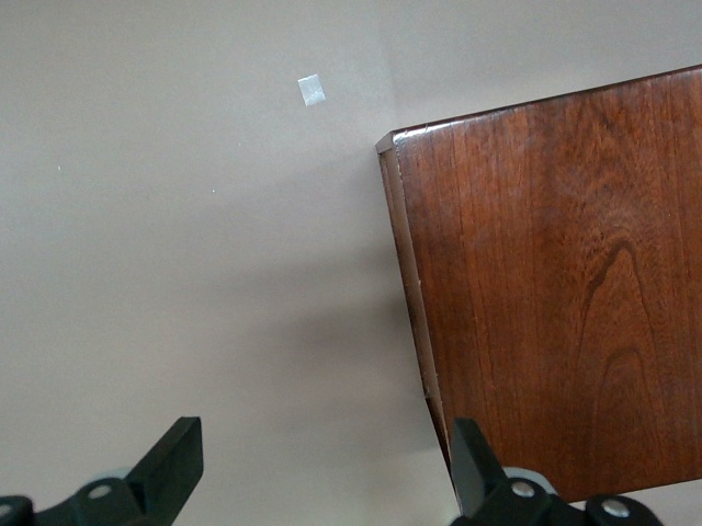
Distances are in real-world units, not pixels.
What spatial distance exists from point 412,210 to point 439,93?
0.24m

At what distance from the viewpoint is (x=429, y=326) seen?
33.1cm

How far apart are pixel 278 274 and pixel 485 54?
355 mm

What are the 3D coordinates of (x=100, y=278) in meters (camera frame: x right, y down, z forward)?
(-0.321, 0.014, 0.533)

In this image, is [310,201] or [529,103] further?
[310,201]

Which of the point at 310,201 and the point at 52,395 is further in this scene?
the point at 52,395

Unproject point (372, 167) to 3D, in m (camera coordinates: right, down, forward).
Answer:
(0.021, -0.120, 0.506)

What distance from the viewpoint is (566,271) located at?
1.062 ft

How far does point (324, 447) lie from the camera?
595 mm

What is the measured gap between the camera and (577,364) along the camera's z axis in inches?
13.46

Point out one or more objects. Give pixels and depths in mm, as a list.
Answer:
- box (559, 285): 326 mm

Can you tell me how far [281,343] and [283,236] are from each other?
0.467ft

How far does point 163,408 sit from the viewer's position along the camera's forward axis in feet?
1.89

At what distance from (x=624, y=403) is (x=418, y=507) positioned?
0.39 metres

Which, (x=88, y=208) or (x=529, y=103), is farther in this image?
(x=88, y=208)

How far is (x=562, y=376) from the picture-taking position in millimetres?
344

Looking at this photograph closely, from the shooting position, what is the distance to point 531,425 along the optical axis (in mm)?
354

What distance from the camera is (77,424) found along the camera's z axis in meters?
0.58
